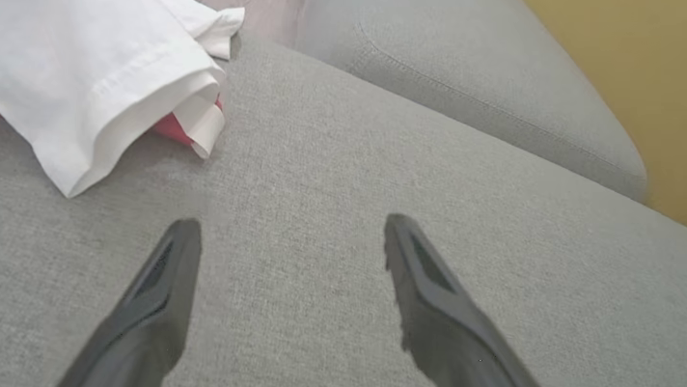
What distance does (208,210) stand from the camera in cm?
23.6

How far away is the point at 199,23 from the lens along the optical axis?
0.339 m

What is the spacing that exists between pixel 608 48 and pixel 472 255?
98.8 cm

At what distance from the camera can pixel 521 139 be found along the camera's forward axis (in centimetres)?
71.2

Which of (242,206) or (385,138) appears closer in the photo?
(242,206)

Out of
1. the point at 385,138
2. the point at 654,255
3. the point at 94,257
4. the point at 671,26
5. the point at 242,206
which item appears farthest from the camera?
the point at 671,26

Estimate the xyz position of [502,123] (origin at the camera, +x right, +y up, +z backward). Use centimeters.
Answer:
(22.4, 10.1, -69.9)

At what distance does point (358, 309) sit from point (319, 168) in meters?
0.101

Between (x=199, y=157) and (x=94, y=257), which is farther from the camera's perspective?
(x=199, y=157)

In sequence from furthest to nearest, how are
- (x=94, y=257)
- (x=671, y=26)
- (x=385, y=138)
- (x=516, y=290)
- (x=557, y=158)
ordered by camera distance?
(x=671, y=26) > (x=557, y=158) > (x=385, y=138) > (x=516, y=290) > (x=94, y=257)

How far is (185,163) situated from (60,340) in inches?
4.47

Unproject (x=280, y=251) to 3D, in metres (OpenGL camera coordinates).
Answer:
(-0.032, -0.029, -0.239)

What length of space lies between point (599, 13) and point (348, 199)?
3.734ft

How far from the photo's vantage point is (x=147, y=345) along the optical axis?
0.071 metres

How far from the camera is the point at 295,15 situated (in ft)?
4.941

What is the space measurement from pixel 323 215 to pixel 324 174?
0.038 metres

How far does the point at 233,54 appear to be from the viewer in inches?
14.57

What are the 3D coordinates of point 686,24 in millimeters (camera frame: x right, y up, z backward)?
(637, 315, -926)

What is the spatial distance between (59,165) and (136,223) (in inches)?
1.68

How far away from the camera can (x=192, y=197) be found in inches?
9.30

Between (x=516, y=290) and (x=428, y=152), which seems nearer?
(x=516, y=290)

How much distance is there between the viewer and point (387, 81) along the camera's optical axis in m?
0.653

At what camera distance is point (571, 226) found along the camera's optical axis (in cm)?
40.7
